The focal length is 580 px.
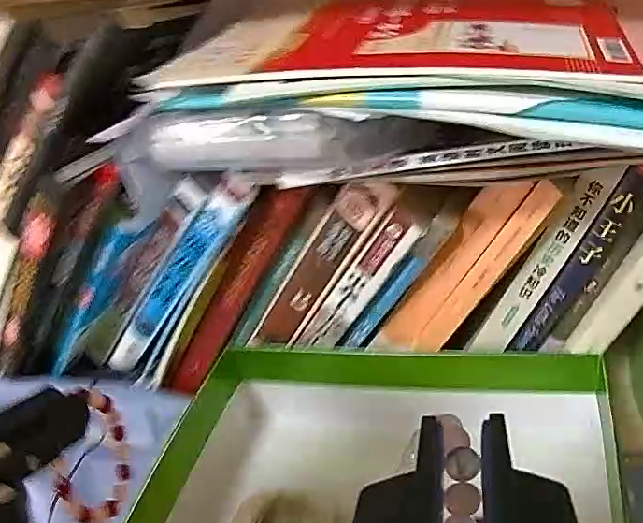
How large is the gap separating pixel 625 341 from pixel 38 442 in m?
0.399

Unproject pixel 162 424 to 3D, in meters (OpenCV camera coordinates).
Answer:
(-0.141, 0.134, 0.465)

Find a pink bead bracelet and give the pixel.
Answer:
(461, 502)

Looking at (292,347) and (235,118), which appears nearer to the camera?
(235,118)

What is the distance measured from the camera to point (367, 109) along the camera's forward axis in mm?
250

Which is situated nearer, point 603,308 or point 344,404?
point 603,308

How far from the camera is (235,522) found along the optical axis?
1.089 feet

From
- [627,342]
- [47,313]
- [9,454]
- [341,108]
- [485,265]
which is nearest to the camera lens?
[9,454]

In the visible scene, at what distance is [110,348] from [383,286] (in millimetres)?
284

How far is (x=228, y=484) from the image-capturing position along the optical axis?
1.312 feet

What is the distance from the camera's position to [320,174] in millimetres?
306

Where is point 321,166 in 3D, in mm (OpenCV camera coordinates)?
(-1, -50, 300)

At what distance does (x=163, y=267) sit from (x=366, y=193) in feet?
0.605

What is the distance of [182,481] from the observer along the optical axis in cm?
36.2

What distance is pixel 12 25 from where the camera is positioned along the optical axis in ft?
1.153

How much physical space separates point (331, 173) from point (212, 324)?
0.188 m

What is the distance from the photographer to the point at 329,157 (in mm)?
290

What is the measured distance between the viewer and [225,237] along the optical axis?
0.382m
